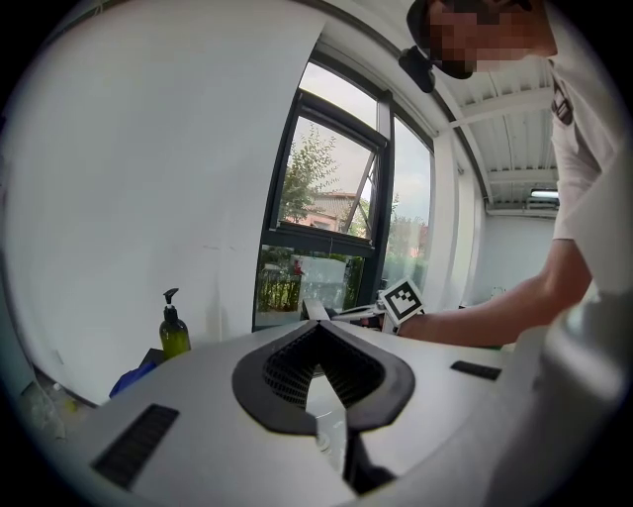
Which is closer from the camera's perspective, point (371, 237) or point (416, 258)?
point (371, 237)

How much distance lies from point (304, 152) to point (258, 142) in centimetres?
48.1

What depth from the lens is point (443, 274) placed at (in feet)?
3.880

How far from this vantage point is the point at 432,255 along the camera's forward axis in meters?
1.294

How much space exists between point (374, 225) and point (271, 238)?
679mm

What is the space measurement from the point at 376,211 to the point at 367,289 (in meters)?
0.549

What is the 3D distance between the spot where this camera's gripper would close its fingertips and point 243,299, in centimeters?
38.6

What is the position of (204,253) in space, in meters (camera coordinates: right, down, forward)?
(-0.305, 0.007, 0.347)

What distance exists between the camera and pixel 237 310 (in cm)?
40.2

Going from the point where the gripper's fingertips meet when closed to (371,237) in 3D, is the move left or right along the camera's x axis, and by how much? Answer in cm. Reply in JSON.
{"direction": "right", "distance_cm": 35.6}

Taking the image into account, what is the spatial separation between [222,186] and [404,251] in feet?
5.000

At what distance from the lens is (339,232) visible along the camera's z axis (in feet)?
3.031

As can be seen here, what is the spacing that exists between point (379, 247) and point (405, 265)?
691 mm

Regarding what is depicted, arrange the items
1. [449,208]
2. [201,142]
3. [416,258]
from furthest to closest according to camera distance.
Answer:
[416,258] → [449,208] → [201,142]

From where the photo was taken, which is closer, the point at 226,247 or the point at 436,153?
the point at 226,247

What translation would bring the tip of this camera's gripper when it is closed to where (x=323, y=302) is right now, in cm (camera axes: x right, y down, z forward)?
(3.9, 31.4, 90.7)

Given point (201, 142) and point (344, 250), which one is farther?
point (344, 250)

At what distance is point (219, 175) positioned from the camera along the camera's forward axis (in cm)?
34.1

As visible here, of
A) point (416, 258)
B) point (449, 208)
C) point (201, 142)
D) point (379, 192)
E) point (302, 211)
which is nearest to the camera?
point (201, 142)

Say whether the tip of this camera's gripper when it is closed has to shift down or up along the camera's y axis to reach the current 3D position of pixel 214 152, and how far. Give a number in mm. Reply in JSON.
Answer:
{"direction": "up", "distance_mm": 326}

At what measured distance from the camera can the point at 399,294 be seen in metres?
0.244

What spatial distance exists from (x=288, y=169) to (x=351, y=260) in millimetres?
716

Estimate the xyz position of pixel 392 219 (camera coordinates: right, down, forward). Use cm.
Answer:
(65.8, -27.3, 121.8)

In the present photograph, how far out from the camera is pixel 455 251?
120.5 cm

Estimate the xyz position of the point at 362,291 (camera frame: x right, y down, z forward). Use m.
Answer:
(0.327, 0.299, 1.034)

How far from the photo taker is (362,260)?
106.2 cm

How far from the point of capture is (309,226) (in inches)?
30.21
